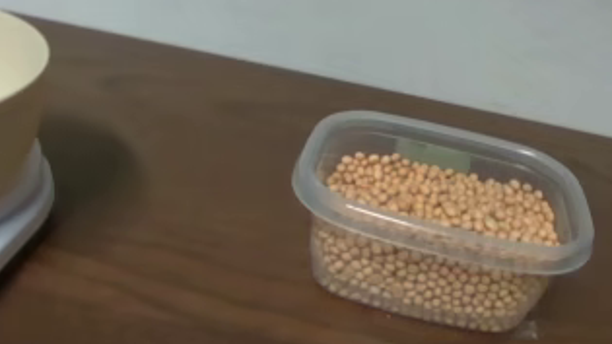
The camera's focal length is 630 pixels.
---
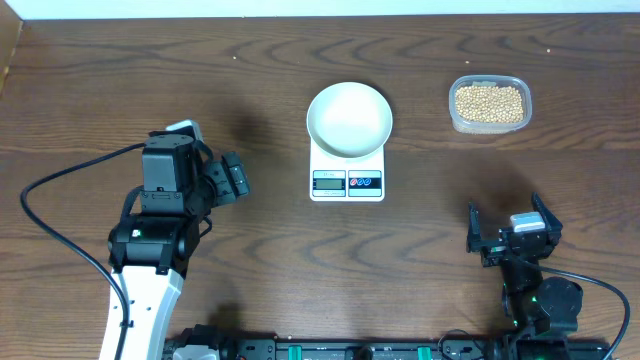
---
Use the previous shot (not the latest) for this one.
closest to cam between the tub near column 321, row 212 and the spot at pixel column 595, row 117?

tub near column 321, row 212

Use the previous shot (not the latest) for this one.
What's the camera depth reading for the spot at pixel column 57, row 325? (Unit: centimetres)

31.3

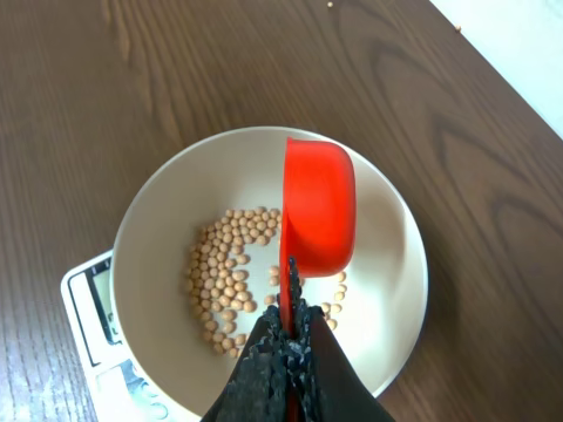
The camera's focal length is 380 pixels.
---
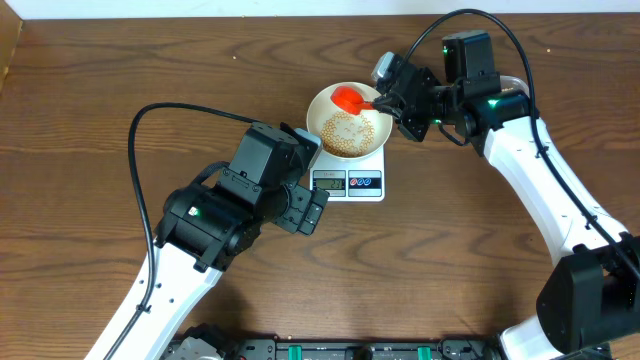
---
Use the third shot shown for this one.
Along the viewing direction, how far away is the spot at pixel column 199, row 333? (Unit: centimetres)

24.0

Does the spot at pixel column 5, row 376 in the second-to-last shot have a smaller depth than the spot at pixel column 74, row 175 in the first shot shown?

Yep.

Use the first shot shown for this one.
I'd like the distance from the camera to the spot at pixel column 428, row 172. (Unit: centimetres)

38.1

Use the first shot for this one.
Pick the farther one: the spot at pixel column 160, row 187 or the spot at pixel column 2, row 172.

spot at pixel column 160, row 187

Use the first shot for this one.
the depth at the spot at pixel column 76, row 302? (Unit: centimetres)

32.8

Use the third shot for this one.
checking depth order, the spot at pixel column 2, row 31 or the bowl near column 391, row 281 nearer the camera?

bowl near column 391, row 281

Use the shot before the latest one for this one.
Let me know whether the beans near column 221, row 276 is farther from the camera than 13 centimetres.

Yep.

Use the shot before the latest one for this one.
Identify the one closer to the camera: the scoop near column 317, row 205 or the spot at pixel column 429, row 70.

scoop near column 317, row 205

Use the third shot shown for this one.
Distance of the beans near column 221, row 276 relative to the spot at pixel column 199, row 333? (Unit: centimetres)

3.9

